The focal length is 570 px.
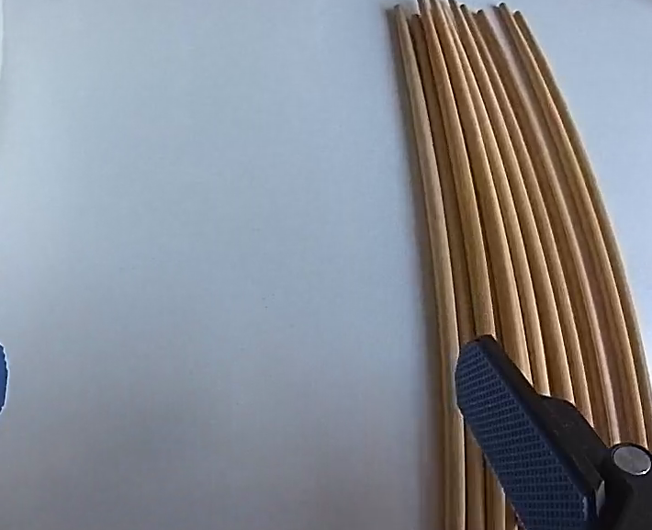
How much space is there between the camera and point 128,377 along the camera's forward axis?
177 mm

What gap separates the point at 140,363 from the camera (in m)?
0.179

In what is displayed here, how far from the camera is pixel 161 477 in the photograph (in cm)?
16.7

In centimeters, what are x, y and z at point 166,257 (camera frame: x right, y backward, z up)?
(-5.6, -19.4, 0.2)

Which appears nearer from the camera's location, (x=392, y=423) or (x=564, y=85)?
(x=392, y=423)

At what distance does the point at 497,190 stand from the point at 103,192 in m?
0.157

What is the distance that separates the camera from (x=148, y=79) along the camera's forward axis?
0.718 feet

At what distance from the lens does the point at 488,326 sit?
0.199 m

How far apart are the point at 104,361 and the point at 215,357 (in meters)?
0.037

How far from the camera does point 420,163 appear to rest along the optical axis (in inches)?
8.88

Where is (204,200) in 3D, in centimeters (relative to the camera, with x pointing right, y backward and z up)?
(-4.5, -20.4, 2.4)

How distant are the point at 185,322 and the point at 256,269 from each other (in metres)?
0.031

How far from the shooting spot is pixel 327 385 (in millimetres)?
189

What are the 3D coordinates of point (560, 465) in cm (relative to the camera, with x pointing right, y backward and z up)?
(3.7, -7.8, -3.1)

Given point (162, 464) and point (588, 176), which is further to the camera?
point (588, 176)

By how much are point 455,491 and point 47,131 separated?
0.205 meters

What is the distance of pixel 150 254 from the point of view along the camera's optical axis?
19.3cm

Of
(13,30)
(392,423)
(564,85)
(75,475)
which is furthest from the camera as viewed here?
(564,85)

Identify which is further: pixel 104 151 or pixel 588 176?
pixel 588 176

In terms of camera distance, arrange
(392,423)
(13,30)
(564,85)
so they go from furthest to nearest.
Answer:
(564,85), (13,30), (392,423)

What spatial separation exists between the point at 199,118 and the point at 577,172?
16.8cm

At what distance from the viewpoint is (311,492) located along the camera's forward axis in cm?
17.5

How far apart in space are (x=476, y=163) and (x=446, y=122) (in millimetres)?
23
